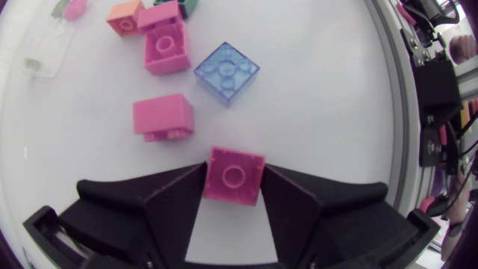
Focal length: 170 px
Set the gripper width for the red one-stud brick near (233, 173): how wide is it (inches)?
My estimate is 1.2 inches.
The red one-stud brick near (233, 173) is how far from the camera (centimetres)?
Depth: 9.1 centimetres.
